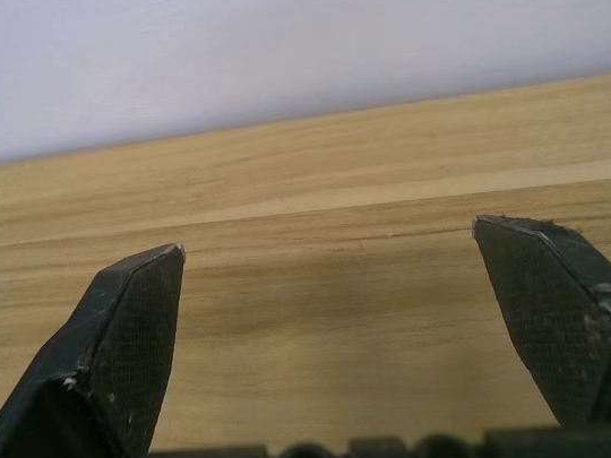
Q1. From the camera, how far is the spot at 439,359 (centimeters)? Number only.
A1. 13.9

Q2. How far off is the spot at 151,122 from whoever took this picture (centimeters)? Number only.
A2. 22.5

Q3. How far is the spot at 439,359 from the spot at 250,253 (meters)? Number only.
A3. 0.081

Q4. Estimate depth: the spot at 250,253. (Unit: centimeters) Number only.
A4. 17.9

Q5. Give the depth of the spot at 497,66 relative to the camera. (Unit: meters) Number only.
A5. 0.196

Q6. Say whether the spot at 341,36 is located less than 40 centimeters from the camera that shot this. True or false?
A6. true

